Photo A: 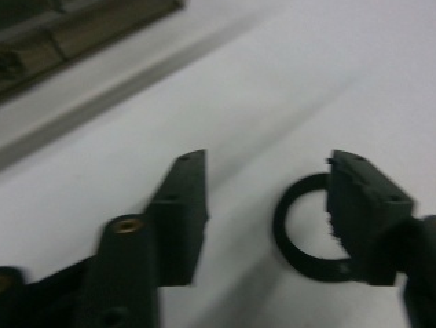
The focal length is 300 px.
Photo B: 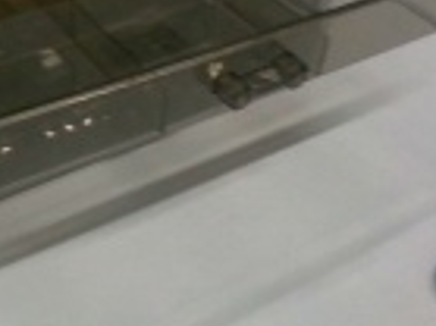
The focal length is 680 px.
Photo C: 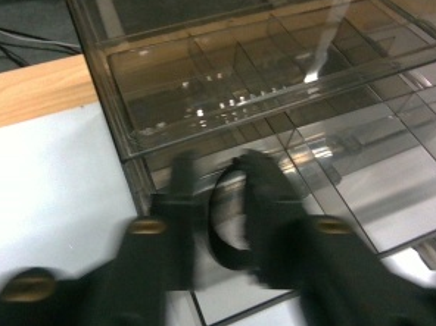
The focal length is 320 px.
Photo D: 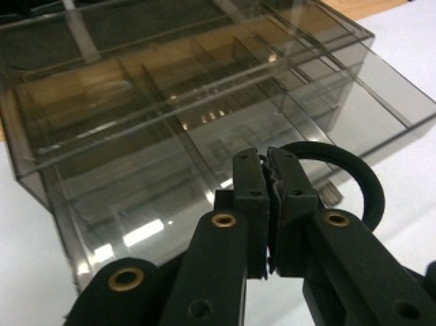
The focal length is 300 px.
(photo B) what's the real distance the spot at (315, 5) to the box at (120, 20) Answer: 101 millimeters
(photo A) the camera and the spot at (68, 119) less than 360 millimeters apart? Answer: yes
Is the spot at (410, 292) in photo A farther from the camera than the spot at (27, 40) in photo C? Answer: no
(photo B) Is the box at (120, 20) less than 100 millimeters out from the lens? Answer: no
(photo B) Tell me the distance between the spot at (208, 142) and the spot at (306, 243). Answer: 74 millimeters
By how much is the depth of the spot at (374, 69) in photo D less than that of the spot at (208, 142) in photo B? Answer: 135 millimeters
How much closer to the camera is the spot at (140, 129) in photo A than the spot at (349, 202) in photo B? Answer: 174 millimeters
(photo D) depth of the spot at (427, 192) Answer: 250 millimeters
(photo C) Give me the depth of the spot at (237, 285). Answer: 201 millimeters
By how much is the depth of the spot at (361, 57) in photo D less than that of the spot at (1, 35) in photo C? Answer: 1123 millimeters
